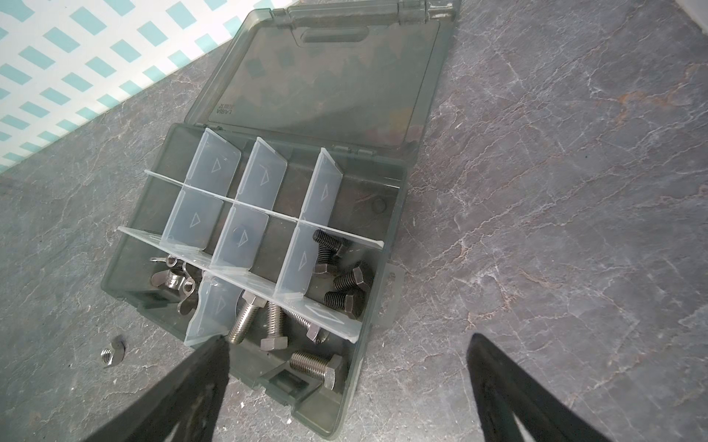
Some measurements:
**Question:** Would it be correct to say the shiny silver hex-head screw seen at 320,369 sits farther from the lens than the lid?
**Answer:** no

**Question:** Turn the image a quarter turn counterclockwise. Which of the shiny silver hex-head screw seen at 320,369 or the lid would then be further left?
**Answer:** the lid

**Question:** If an ultrasonic sensor beside the lens pinged both, which echo would return first: the shiny silver hex-head screw seen at 320,369 or the lid?
**Answer:** the shiny silver hex-head screw

